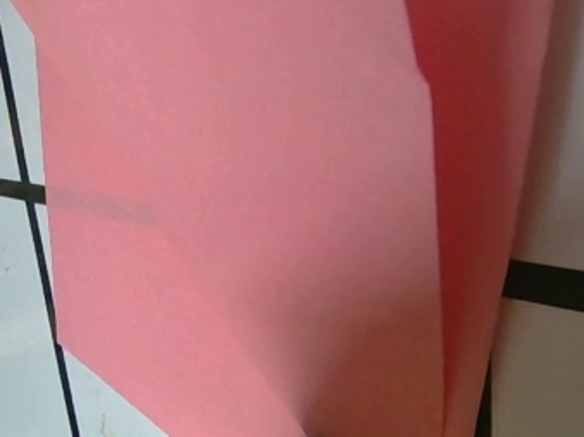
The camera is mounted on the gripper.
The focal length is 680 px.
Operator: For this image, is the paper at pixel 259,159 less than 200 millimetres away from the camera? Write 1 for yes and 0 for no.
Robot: 1
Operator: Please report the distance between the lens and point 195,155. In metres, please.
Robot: 0.091 metres.
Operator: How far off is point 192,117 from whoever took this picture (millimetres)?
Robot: 89 millimetres.
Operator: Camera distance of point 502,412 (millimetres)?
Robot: 71 millimetres.
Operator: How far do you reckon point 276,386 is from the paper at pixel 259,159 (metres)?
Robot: 0.032 metres.
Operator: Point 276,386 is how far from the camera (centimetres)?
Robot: 9.3 centimetres.
